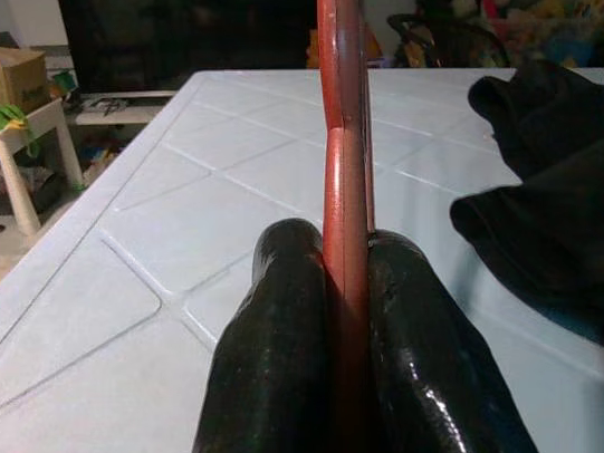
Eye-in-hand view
Input: Quick one: depth of the black garment? Answer in centimetres. Round it.
Output: About 25 cm
Input: Point to the red bar, then give the depth in centimetres.
Output: (341,85), 10 cm
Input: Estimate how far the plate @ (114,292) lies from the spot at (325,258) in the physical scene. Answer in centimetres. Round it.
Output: This photo doesn't show any plate.
